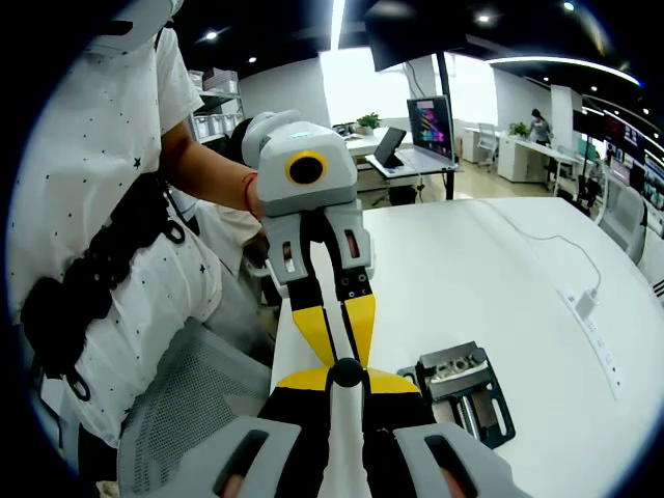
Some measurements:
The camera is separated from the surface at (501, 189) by seven feet.
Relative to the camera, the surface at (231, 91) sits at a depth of six feet.
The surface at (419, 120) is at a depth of two feet.
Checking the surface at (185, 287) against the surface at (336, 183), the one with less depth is the surface at (336, 183).
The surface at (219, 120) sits six feet from the camera.
